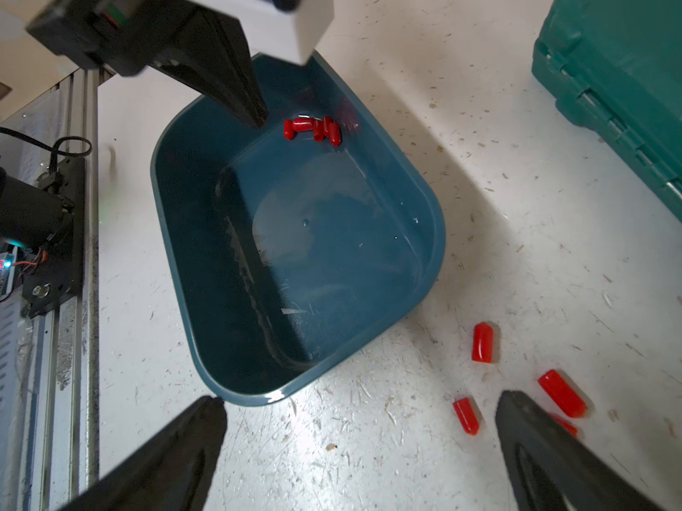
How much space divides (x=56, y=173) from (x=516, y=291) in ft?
1.715

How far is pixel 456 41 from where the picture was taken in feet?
0.857

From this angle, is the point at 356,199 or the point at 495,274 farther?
the point at 356,199

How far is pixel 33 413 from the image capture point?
0.282 meters

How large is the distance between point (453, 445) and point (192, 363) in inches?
8.13

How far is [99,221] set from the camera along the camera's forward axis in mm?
343

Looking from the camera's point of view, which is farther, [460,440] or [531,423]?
[460,440]

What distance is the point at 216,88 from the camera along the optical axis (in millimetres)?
178

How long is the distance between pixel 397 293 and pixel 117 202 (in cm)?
34.1

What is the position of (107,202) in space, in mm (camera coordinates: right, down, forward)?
(-275, -59, 350)

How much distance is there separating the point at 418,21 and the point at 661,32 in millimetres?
198

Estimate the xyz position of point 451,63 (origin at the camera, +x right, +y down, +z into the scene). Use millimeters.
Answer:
(101, -164, 255)

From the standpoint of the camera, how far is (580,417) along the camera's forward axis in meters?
0.154

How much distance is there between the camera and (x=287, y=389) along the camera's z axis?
0.150 meters

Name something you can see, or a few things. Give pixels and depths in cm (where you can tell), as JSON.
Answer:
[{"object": "white tabletop", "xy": [515, 185], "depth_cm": 20.4}, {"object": "blue tray", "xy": [186, 230]}, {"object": "green case", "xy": [656, 132], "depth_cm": 15.4}]

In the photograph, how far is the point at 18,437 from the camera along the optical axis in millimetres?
276

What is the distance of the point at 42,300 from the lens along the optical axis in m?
0.313

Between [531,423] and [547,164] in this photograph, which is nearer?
[531,423]
